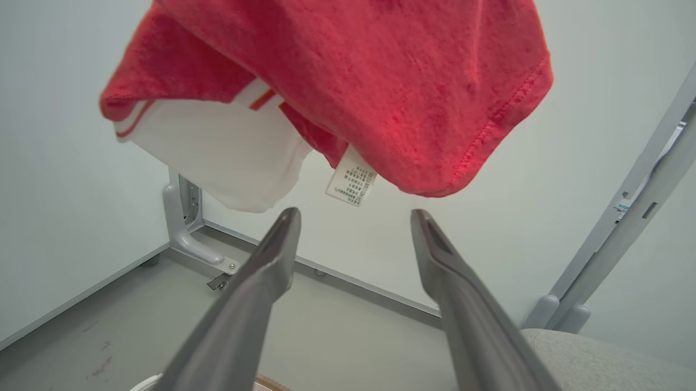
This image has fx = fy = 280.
**How much larger is the depth of pixel (210, 212) than that of pixel (624, 255)?**
Close to 30.6 centimeters.

**What's the distance between pixel (210, 212) and pixel (83, 351)?**
Somewhere around 42.6 centimeters.

**For this image, determine the depth of pixel (330, 236).**
It's about 73.7 centimeters away.

**Kindly provide the distance between pixel (330, 236) and pixel (624, 255).**
It's about 63.4 centimeters.

**Does pixel (298, 342) fall at a range of less than 100 centimeters from the camera?**
Yes

**Is pixel (619, 297) nearer than 100 centimeters to the camera or not?**
Yes

**What's the straight distance from pixel (381, 200) over to pixel (619, 297)?**
About 54.2 centimeters.

**Find the distance between pixel (381, 200) and the camera.**
65.4 centimeters or so.

